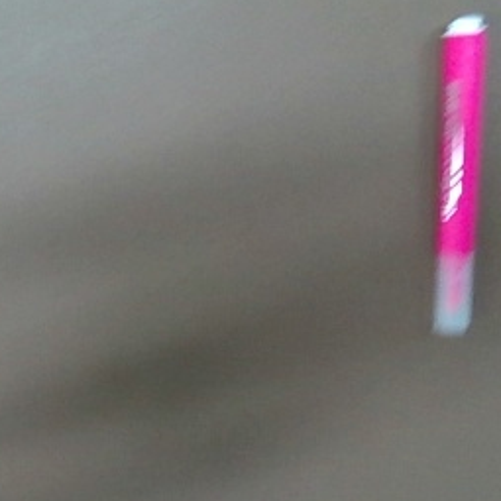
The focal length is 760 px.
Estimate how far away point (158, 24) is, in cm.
29.5
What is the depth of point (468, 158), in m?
0.321
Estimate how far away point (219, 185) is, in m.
0.318
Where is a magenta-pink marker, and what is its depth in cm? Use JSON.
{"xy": [466, 34], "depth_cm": 30.4}
